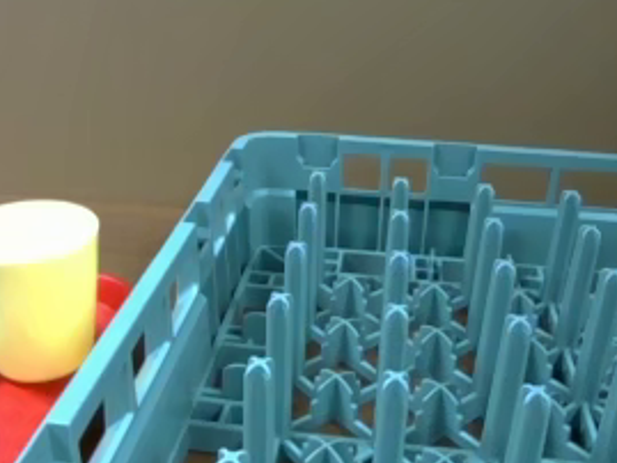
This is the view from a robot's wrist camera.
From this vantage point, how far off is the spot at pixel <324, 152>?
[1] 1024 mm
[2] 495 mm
2
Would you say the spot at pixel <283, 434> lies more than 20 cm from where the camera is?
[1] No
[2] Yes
2
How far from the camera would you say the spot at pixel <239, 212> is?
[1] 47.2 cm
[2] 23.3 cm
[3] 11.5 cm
1
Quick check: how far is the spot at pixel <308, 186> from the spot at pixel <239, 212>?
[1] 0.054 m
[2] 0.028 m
1
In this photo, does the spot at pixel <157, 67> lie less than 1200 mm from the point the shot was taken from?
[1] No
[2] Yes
2
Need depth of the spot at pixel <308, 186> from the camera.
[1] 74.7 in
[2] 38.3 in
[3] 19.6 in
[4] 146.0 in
3
